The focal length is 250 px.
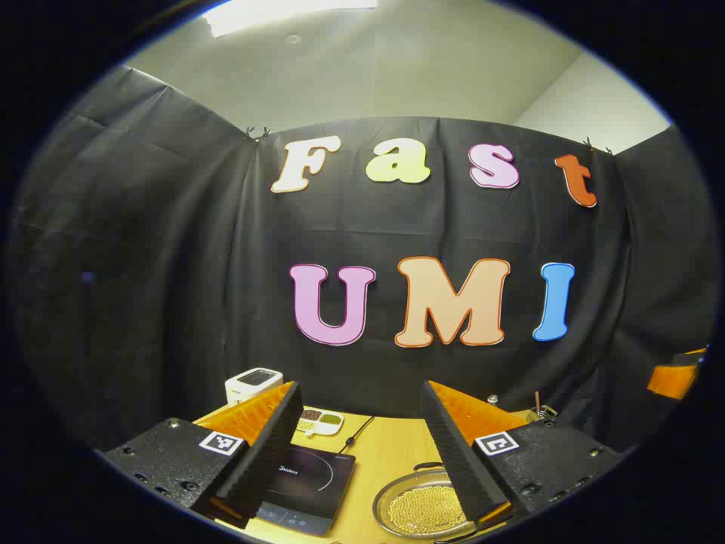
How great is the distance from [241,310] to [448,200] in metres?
0.879

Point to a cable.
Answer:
[350, 441]

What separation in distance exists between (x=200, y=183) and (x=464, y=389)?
4.128 ft

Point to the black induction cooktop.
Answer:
(306,483)

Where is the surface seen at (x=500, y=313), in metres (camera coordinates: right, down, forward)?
(0.429, 0.144, 0.655)

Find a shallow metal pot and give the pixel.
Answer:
(418,508)

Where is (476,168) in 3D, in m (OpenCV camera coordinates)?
(0.395, -0.409, 0.704)

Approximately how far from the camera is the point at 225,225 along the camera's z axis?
86.1cm

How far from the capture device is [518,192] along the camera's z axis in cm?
65.9

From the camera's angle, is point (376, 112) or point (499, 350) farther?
point (376, 112)

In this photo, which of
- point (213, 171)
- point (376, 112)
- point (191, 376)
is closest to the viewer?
point (191, 376)

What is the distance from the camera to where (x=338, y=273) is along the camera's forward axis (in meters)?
0.774

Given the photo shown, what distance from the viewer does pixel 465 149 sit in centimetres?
72.0

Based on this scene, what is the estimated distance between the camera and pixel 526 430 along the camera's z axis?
0.060 m

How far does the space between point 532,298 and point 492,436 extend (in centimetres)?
75.1

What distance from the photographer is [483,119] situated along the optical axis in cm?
73.6

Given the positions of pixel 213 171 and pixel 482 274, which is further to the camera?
pixel 213 171

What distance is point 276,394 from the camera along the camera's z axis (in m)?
0.122

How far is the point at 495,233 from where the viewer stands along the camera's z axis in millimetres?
671

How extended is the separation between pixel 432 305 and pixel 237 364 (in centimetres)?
79.0
